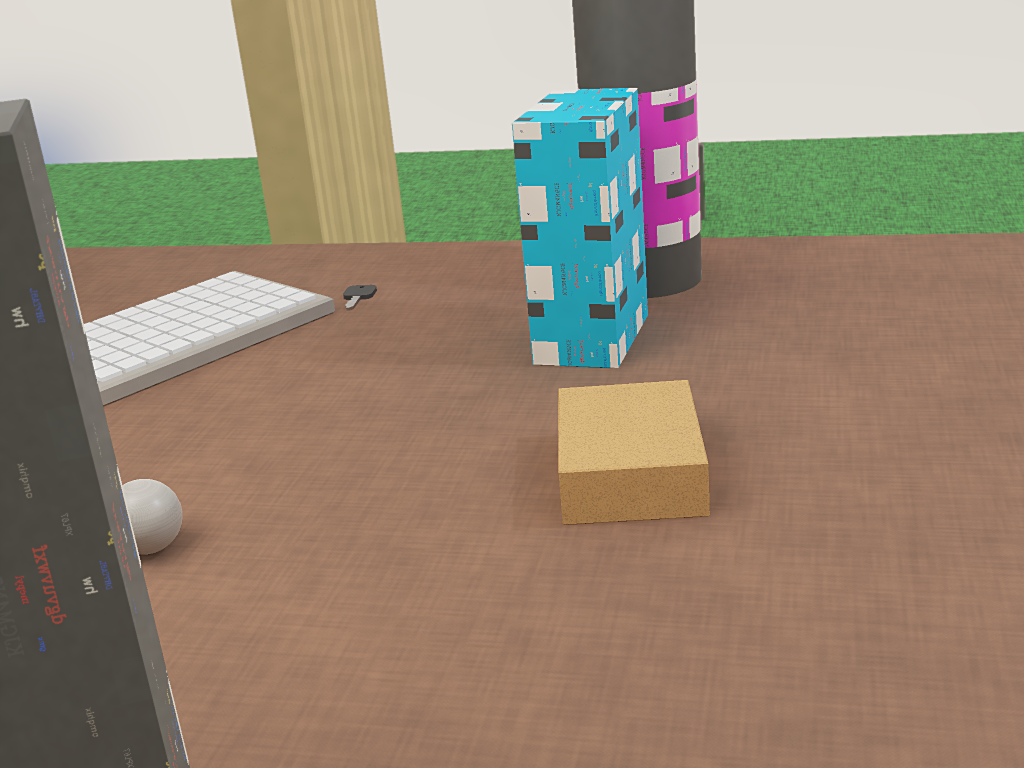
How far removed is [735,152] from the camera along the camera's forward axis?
4894 millimetres

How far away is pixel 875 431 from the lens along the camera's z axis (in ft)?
2.394

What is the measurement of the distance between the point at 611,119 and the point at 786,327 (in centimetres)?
20.2

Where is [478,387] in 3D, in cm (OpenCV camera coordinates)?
(-2.2, 0.2, 83.6)

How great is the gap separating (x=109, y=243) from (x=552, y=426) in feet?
13.215

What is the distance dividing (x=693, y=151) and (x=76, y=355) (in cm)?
64.1

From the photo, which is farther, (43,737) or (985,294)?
(985,294)

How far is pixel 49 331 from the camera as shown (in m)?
0.353

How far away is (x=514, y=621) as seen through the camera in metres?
0.588

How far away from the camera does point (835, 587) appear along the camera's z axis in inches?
23.24

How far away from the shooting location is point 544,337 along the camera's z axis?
2.790 feet

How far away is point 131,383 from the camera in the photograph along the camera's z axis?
0.871m

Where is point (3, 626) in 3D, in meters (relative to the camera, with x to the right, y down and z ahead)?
(-0.154, 0.073, 0.382)

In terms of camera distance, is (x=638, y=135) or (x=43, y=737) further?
(x=638, y=135)

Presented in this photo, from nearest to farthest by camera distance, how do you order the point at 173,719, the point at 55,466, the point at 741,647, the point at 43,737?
the point at 55,466 → the point at 43,737 → the point at 173,719 → the point at 741,647

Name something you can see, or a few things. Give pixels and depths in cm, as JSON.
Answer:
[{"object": "key", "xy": [358, 294], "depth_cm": 101.6}, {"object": "box", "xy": [631, 453], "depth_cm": 66.2}]

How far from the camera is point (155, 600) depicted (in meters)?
0.631

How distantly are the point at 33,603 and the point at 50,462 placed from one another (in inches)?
1.86
